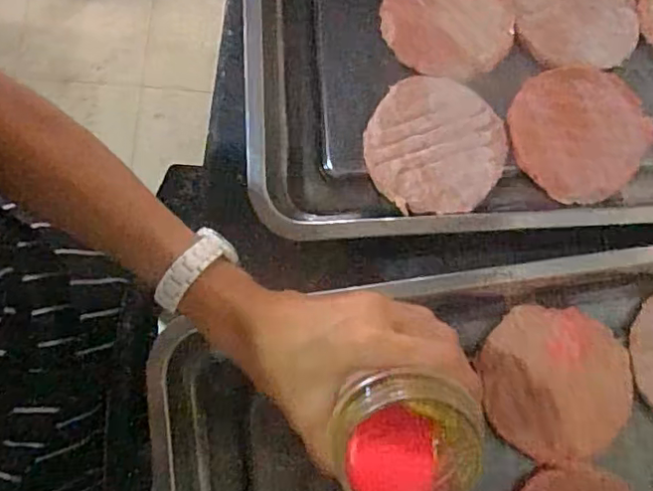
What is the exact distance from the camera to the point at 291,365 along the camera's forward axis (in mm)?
324

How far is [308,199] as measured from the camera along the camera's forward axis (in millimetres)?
481

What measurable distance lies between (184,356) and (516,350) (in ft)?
0.774

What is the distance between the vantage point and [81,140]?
342 millimetres

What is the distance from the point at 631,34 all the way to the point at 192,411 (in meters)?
0.472

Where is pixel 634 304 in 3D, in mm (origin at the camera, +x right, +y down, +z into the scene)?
(236, 45, 459)

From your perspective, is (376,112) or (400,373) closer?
(400,373)

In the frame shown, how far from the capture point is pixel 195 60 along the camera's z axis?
56.79 inches

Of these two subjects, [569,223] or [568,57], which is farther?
[568,57]

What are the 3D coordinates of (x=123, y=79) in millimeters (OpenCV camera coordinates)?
(-490, -403, 1442)

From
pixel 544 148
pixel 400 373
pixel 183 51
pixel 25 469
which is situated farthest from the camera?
pixel 183 51

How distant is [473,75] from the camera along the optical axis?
49.1cm

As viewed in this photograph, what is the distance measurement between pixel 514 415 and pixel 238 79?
344 millimetres

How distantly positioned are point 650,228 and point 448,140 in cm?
16.0

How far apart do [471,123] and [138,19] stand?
3.930ft

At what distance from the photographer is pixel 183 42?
4.696 ft

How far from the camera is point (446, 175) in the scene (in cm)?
46.5

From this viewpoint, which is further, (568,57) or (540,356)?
(568,57)

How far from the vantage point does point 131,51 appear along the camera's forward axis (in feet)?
4.657

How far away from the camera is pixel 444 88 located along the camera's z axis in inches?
19.21

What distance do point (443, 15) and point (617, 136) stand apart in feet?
0.567

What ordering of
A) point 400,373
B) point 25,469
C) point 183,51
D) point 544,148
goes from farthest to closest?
point 183,51
point 544,148
point 25,469
point 400,373

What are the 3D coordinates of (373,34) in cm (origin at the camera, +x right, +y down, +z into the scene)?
(3.9, -17.7, 49.8)
